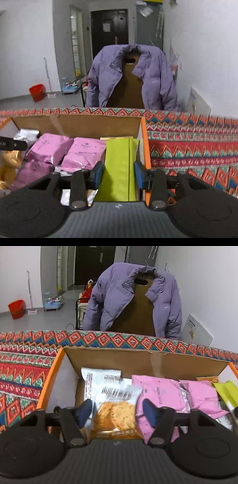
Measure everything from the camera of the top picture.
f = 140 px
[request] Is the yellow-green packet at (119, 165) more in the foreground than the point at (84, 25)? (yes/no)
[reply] Yes
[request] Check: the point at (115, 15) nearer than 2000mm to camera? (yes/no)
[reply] No
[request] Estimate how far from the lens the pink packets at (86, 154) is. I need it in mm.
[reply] Approximately 203mm
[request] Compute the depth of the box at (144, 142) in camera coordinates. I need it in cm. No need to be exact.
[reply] Approximately 18cm
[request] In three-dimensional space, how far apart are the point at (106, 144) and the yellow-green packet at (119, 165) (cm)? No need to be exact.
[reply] Approximately 5cm
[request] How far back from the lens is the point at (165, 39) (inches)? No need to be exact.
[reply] Approximately 81in
